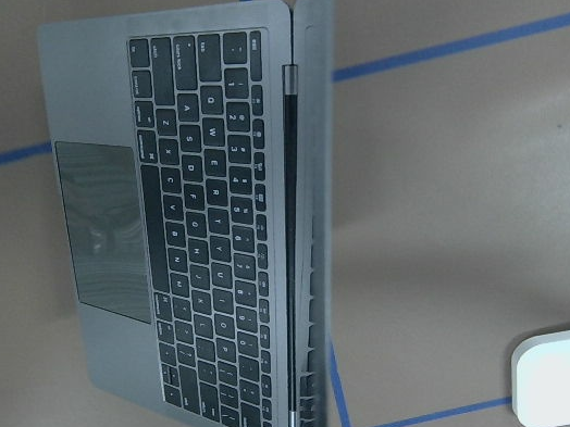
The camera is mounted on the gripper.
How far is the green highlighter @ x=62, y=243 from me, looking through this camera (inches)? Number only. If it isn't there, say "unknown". unknown
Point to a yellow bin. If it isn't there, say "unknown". unknown
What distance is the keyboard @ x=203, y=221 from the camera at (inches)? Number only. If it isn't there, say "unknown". 12.6
